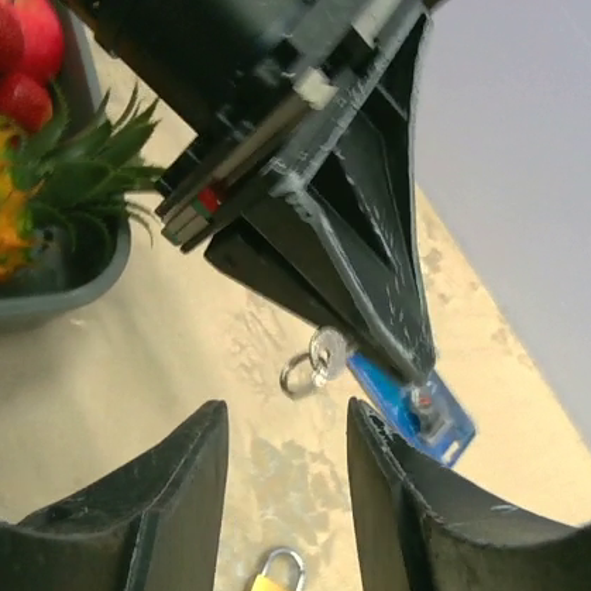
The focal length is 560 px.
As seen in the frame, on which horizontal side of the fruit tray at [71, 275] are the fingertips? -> right
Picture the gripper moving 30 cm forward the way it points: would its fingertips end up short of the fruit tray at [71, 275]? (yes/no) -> no
